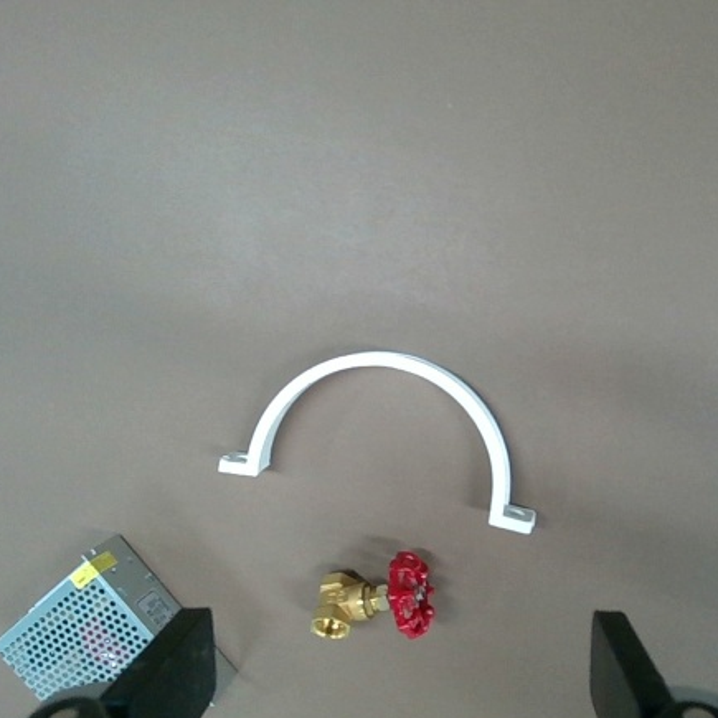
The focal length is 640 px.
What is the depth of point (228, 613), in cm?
44.1
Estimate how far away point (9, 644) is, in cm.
42.2
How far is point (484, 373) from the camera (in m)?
0.397
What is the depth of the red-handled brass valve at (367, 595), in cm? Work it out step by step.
True span: about 7.1 cm
Edge pixels: (319, 595), (429, 595)
Span in the image = 429 - 319 = 110 px
Distance from the camera = focal length * true span / span in the image = 640 * 7.1 / 110 = 41.3 cm
